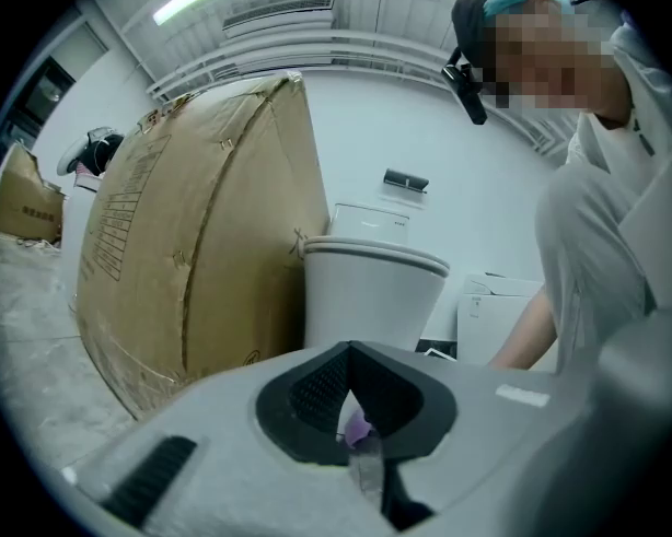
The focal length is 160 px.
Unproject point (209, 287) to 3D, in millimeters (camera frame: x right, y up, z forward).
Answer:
(-128, -20, 146)

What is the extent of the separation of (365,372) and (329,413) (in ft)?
0.112

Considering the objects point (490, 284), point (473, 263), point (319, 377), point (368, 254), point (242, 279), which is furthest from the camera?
point (473, 263)

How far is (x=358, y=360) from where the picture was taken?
0.096 m

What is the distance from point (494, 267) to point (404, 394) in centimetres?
143.7

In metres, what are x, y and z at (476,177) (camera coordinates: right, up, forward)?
(1.162, 0.749, 0.988)

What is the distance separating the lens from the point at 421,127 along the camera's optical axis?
1.043 metres

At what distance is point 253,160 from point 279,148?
6.9cm

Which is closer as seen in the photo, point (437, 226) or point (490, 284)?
point (490, 284)

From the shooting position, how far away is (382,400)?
7.5 cm

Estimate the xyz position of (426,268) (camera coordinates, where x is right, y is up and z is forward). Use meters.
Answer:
(0.153, -0.001, 0.259)

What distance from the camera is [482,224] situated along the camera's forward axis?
959 millimetres

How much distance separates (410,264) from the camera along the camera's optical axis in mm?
252

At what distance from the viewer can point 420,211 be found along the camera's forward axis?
98.2 centimetres

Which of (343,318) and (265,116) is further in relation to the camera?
(343,318)

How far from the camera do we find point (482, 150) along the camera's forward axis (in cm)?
100.9

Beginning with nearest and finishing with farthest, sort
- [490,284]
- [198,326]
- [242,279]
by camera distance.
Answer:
[198,326] → [242,279] → [490,284]

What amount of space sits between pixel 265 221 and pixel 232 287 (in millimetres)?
106

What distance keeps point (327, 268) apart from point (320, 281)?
36 mm

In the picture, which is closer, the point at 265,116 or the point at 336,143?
the point at 265,116

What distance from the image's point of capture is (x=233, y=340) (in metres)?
0.194

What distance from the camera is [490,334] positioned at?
1.787 ft

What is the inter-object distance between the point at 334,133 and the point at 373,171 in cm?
46.4
